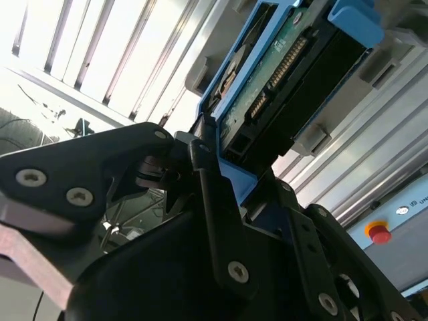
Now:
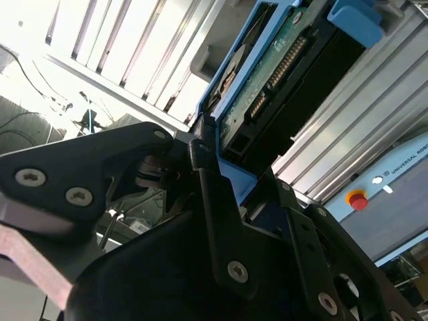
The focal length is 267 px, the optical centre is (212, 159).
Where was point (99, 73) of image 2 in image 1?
[78, 89]
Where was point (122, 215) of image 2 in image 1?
[117, 228]
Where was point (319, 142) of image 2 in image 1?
[336, 166]
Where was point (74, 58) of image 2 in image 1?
[48, 72]
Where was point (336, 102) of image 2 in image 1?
[357, 122]
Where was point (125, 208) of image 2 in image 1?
[121, 220]
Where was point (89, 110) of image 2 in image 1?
[82, 119]
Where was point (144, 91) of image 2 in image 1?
[132, 109]
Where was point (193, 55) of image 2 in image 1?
[190, 66]
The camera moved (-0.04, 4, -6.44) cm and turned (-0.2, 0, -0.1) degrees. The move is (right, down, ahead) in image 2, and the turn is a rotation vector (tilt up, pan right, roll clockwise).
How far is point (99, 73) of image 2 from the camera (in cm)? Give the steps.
In image 1: (78, 89)
Lens distortion: small
Corrected for the turn = (78, 89) rotated by (0.2, 0, 0.1) degrees = (78, 88)
Disparity in x = 78 − 99 = -21 px
Pixels from centre = 78 − 212 = -134 px
Depth = (focal length × move right − pixels from centre × move ahead) / disparity = (267 × (-0.04) − (-134) × (-6.44)) / (-21) = (-10.68 − 862.96) / (-21) = -873.64 / (-21) = 41.6 cm
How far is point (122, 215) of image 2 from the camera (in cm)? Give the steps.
In image 1: (117, 228)
Lens distortion: small
Corrected for the turn = (117, 228) rotated by (0.2, 0, 0.1) degrees = (117, 227)
Disparity in y = 227 − 215 = 12 px
Pixels from centre = 227 − 159 = 68 px
Depth = (focal length × move down − pixels from centre × move ahead) / disparity = (267 × 4 − 68 × (-6.44)) / 12 = (1068 − (-437.92)) / 12 = 1505.92 / 12 = 125.5 cm
